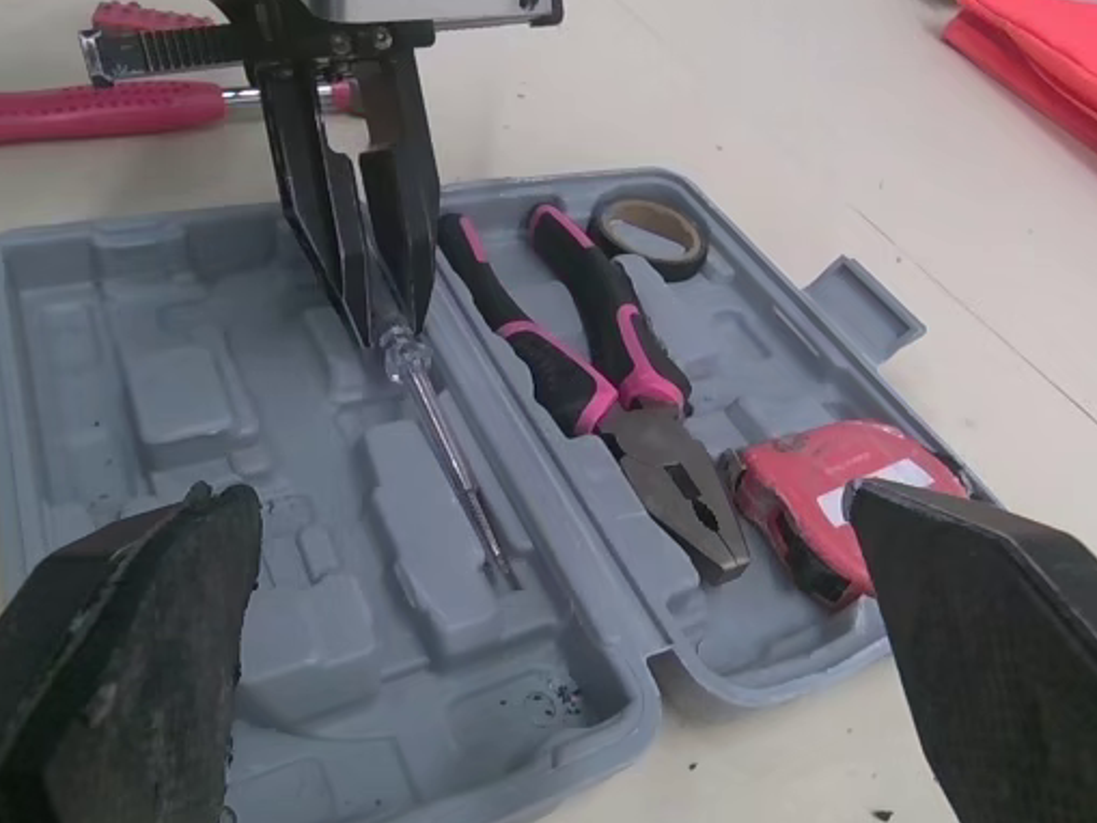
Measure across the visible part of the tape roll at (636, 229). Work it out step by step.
Real size ≈ 4.5 cm
Edges: (597, 211), (705, 260)
Apparent size = sqrt((705 - 597)^2 + (260 - 211)^2) = 119 px
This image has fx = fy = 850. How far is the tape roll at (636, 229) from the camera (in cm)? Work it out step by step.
Depth = focal length * real size / apparent size = 850 * 4.5 / 119 = 32.1 cm
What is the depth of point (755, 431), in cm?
25.1
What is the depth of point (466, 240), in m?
0.283
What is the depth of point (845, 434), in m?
0.244
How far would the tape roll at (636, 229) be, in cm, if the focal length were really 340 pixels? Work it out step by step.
Depth = focal length * real size / apparent size = 340 * 4.5 / 119 = 12.9 cm
